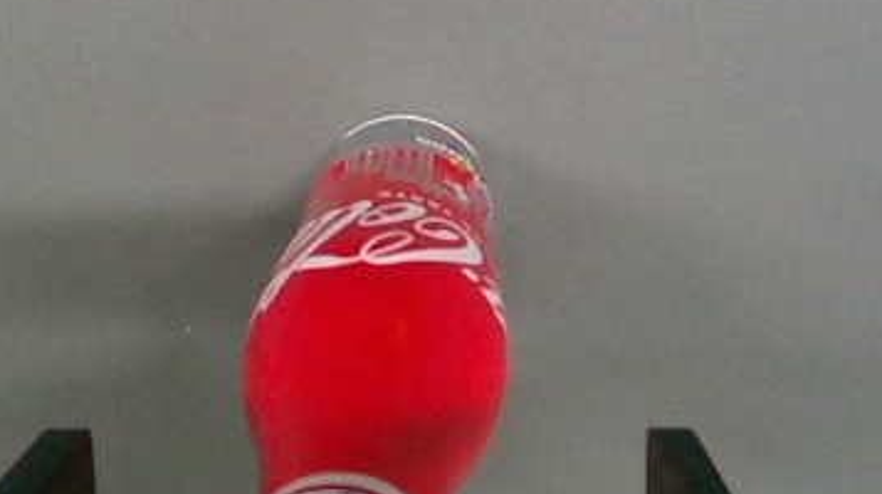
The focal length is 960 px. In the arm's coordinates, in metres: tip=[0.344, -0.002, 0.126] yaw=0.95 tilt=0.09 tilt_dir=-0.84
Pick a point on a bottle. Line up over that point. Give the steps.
Bottle: at (376, 329)
Going straight down, the gripper lands at: (397, 199)
Error right in the picture ~ 0.003 m
Error up in the picture ~ 0.021 m (measured parallel to the ground, though from here the point appears below the landing spot)
Picture right, in the arm's axes = (cos(yaw), sin(yaw)) = (cos(0.95), sin(0.95)) = (0.582, 0.813)
Picture up, in the arm's axes = (-sin(yaw), cos(yaw)) = (-0.813, 0.582)
Move = error right * picture right + error up * picture up = 0.003 * (0.582, 0.813) + 0.021 * (-0.813, 0.582) = (-0.015, 0.015) m
Target = tip + move = (0.344, -0.002) + (-0.015, 0.015) = (0.329, 0.013) m
Length of the move = sqrt((-0.015)**2 + 0.015**2) = 0.021 m
Lined up before the move (within 0.02 m)? 0.021 >= 0.02, so no
